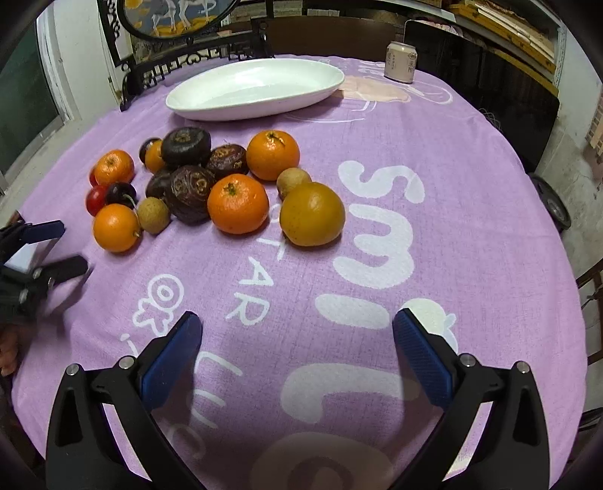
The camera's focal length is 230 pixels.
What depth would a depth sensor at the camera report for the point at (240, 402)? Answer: 9.1 centimeters
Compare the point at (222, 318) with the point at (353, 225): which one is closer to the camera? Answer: the point at (222, 318)
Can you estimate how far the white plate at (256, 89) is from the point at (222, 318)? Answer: 33.1 centimeters
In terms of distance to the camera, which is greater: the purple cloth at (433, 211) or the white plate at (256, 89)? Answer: the white plate
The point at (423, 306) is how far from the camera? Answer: 11.4 centimeters
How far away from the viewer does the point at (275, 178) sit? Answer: 16.6 centimeters
